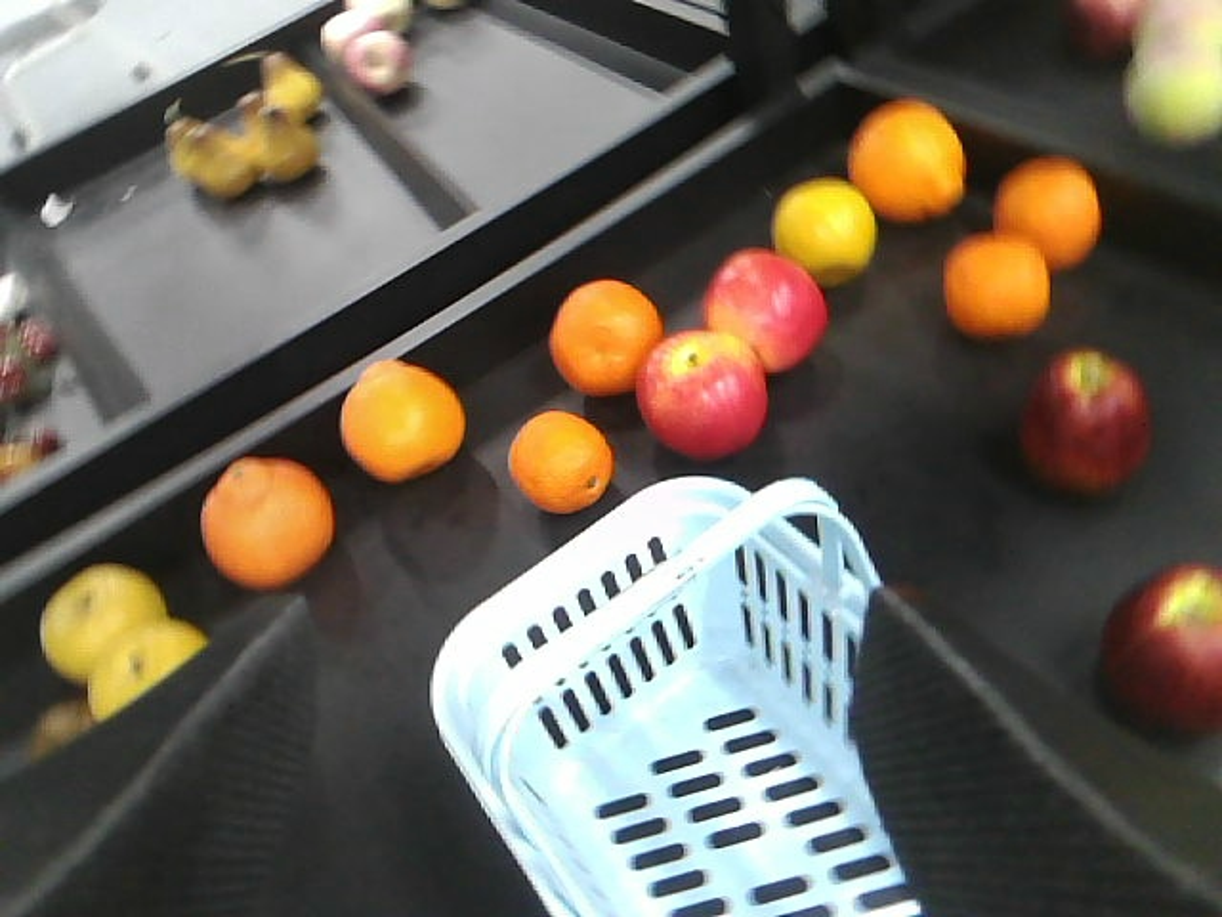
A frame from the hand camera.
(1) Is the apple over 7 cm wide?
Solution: Yep.
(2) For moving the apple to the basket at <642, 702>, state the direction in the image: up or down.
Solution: Down.
